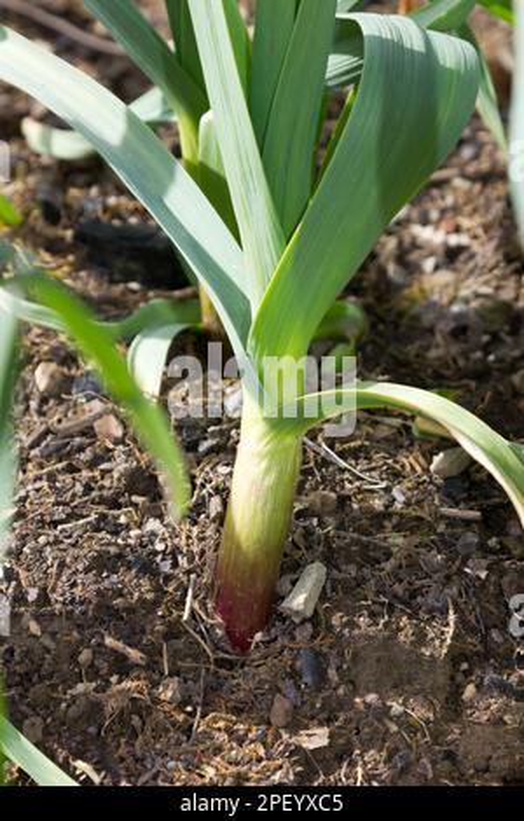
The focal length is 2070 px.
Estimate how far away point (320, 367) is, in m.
1.27
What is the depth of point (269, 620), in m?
1.14
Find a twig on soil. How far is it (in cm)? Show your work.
Position in the image: (344, 465)
Endpoints: (304, 439), (381, 489)
Apparent size = sqrt((381 - 304)^2 + (489 - 439)^2) = 92 px
Physical size: about 5.4 cm
Depth = focal length * physical size / apparent size = 2070 * 5.4 / 92 = 121.5 cm
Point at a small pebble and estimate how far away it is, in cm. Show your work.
Position in the image: (306, 593)
Endpoints: (292, 617), (320, 563)
Apparent size = sqrt((320 - 292)^2 + (617 - 563)^2) = 61 px
Physical size: about 3.3 cm
Depth = focal length * physical size / apparent size = 2070 * 3.3 / 61 = 112.0 cm
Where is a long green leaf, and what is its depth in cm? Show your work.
Position in the image: (369, 172)
Endpoints: (261, 360), (442, 35)
Apparent size = sqrt((442 - 261)^2 + (360 - 35)^2) = 372 px
Physical size: about 18.5 cm
Depth = focal length * physical size / apparent size = 2070 * 18.5 / 372 = 102.9 cm
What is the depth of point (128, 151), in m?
1.08
